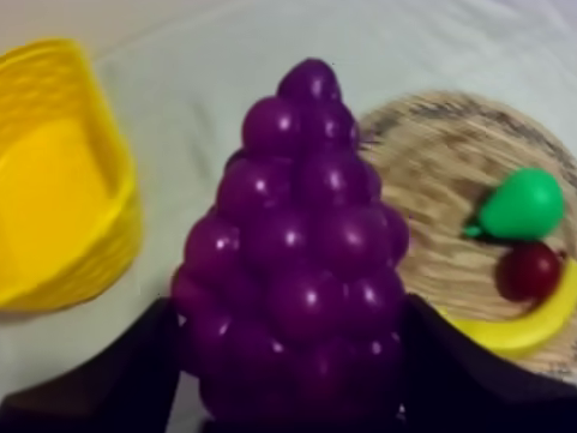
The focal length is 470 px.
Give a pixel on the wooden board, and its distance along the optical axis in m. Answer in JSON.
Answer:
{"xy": [436, 192], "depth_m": 0.432}

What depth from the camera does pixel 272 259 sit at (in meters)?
0.113

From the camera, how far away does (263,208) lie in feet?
0.390

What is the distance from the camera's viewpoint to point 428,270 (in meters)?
0.405

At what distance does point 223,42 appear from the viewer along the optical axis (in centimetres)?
49.9

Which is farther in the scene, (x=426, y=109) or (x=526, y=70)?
(x=526, y=70)

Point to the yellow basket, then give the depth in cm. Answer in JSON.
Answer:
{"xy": [26, 216], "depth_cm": 41.9}

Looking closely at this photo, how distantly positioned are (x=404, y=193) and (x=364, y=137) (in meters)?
0.067

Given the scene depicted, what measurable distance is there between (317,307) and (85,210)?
1.225 ft

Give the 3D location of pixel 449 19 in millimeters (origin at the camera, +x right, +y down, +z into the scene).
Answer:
(202, -245, 517)

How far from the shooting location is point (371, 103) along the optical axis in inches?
18.53

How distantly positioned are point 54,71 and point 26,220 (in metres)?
0.152

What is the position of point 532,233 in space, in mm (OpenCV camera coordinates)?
(219, 15, 376)

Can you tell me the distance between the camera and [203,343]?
11.9 centimetres

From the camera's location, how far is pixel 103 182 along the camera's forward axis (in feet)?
1.416

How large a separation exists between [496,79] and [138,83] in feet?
1.337

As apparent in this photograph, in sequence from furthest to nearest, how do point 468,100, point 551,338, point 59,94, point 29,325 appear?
point 468,100, point 59,94, point 29,325, point 551,338

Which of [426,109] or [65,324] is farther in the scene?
[426,109]

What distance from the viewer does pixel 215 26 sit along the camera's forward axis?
50.8 centimetres
